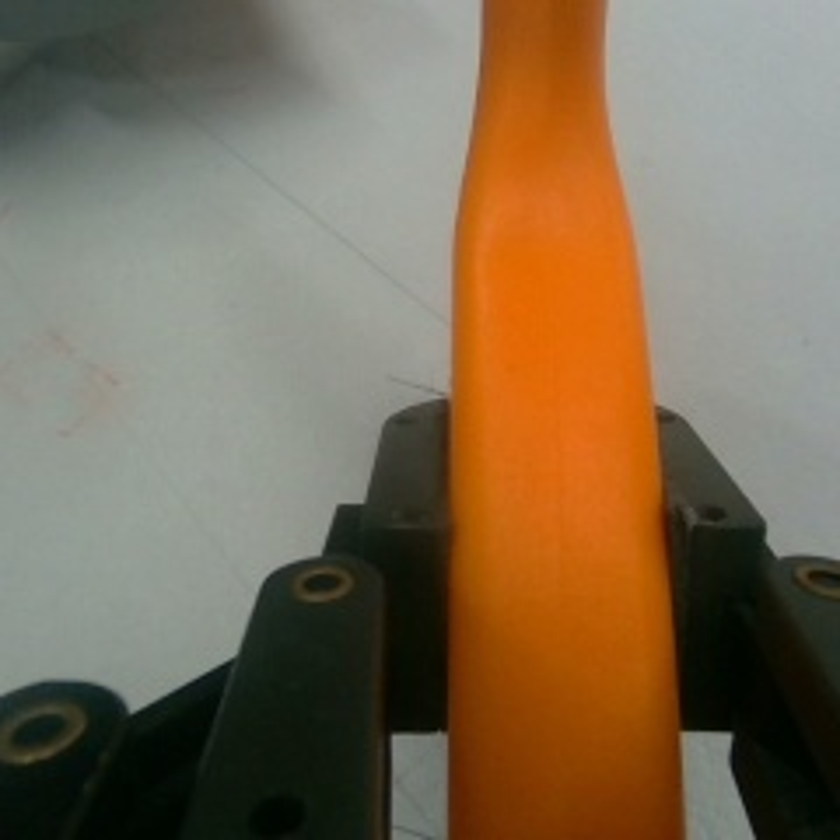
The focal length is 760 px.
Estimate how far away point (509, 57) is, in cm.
10.2
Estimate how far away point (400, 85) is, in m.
0.289
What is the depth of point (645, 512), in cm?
8.0
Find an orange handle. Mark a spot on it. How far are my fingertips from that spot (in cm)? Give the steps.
Where the fingertips would meet: at (521, 463), depth ≈ 11.2 cm
Orange handle: at (561, 722), depth ≈ 7.2 cm
Forward = object depth − fingertip depth = 7.2 − 11.2 = -4.0 cm
Right of the fingertips ≈ 0.1 cm
Down from the fingertips ≈ 2.2 cm
Straight-line distance = √(forward² + right² + down²) = √((-4.0)² + 0.1² + 2.2²) = 4.6 cm
